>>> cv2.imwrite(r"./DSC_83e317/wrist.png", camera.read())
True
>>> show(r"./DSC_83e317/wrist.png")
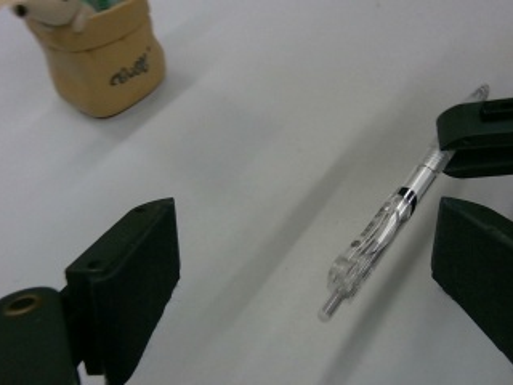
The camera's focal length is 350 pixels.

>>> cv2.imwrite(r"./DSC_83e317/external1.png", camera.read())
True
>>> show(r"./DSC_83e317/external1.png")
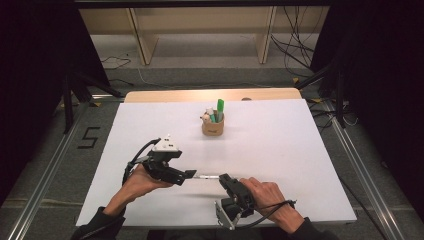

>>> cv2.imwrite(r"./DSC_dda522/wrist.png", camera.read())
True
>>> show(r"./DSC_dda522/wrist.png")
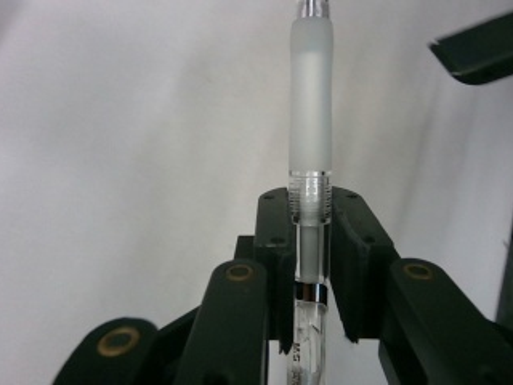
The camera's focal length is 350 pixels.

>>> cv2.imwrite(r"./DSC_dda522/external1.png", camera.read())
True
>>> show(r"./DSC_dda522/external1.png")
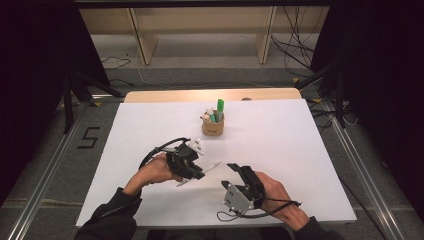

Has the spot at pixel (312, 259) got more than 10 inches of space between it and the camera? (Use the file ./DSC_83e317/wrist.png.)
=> No
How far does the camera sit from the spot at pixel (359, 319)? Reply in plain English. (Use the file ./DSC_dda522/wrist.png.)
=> Somewhere near 2.9 inches.
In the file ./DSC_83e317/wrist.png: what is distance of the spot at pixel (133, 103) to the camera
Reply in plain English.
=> 10.9 inches.
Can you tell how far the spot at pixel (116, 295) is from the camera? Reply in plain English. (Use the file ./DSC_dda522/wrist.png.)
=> Its depth is about 6.7 inches.
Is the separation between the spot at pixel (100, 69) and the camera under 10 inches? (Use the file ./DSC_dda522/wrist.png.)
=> Yes
